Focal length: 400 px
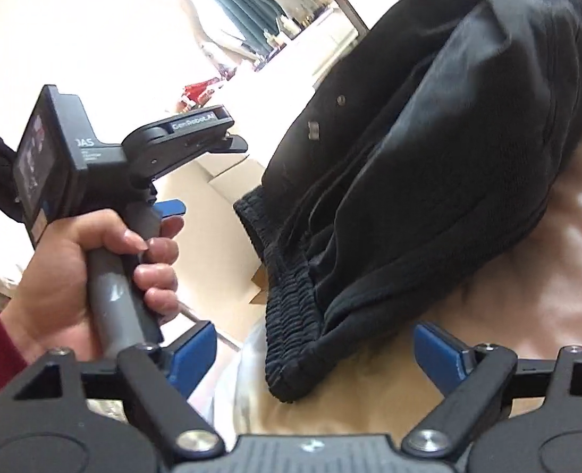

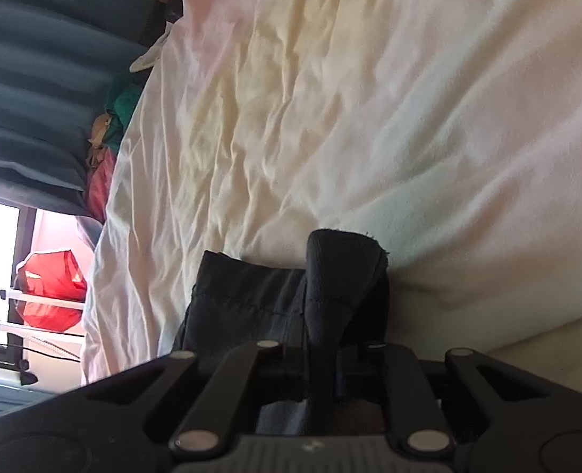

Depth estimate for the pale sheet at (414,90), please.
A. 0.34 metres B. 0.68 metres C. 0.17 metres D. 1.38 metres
C

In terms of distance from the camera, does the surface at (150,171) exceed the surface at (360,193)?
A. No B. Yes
B

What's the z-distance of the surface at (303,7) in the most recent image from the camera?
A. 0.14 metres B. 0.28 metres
B

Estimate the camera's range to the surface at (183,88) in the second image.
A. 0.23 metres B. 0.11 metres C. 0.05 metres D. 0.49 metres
D

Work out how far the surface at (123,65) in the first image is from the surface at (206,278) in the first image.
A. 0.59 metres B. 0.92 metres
B

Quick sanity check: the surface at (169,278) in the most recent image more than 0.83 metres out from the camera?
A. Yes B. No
B

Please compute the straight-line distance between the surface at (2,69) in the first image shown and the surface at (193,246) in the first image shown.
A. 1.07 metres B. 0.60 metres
A

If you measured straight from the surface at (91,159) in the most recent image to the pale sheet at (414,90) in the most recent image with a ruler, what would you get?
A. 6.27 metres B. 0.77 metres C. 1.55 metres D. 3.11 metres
C

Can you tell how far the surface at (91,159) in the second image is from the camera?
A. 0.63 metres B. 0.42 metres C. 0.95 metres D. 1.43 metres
D

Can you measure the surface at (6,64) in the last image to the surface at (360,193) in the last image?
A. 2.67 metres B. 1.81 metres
B

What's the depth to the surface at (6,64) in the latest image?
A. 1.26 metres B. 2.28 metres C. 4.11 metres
A

